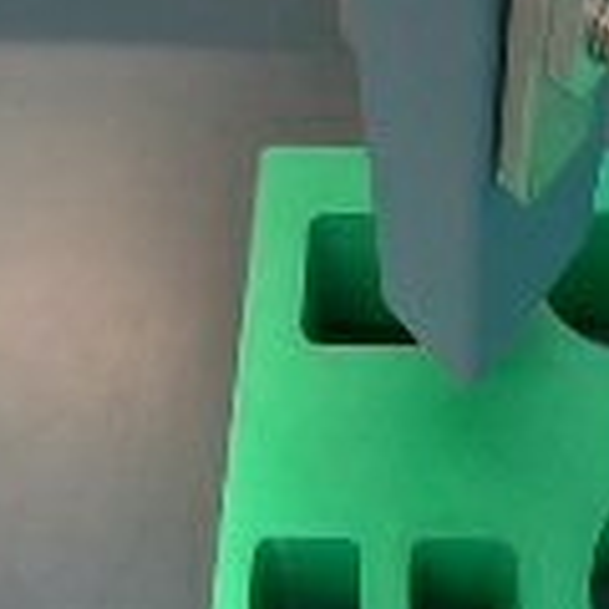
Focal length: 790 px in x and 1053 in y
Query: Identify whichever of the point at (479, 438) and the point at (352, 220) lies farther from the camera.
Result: the point at (352, 220)
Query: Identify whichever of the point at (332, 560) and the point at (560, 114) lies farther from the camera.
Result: the point at (332, 560)
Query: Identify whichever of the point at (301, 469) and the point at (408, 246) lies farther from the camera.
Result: the point at (301, 469)
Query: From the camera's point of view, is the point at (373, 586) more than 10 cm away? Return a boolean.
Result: true
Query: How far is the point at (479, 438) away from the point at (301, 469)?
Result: 4.7 cm
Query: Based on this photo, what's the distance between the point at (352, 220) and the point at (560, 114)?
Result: 12.4 cm
